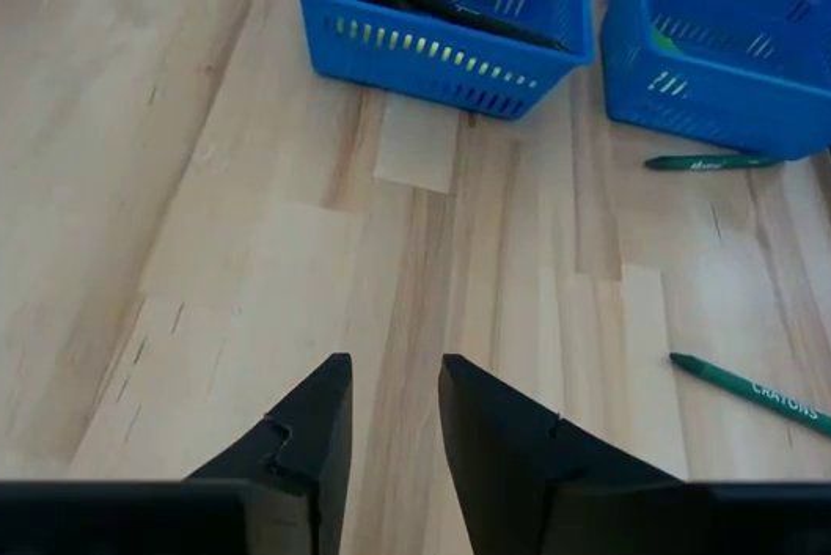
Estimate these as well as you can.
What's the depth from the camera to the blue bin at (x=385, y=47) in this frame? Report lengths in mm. ~265mm.
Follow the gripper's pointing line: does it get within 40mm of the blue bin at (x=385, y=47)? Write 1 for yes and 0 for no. 0
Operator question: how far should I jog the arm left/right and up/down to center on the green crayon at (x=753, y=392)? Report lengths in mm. Right by 181mm, then down by 77mm.
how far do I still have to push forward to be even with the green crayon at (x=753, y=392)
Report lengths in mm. ~113mm.
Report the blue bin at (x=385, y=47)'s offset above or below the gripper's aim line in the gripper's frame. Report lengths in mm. Up by 79mm.
